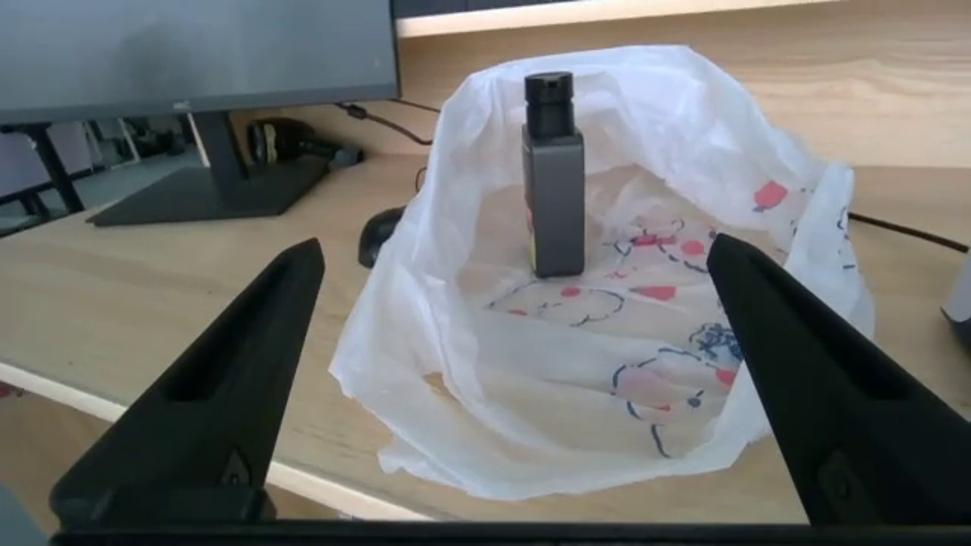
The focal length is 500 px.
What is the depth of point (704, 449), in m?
0.200
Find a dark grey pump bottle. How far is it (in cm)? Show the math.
Pixel: (553, 179)
Edge pixels: (547, 74), (561, 276)
Size in the image = √((561 - 547)² + (276 - 74)²) = 202 px
Physical size ≈ 14.0 cm
Depth = focal length · physical size / size in the image = 500 · 14.0 / 202 = 34.7 cm
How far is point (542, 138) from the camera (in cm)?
33.5
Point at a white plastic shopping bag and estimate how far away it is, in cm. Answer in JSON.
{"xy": [607, 379], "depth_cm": 25.9}
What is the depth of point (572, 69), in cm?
38.5
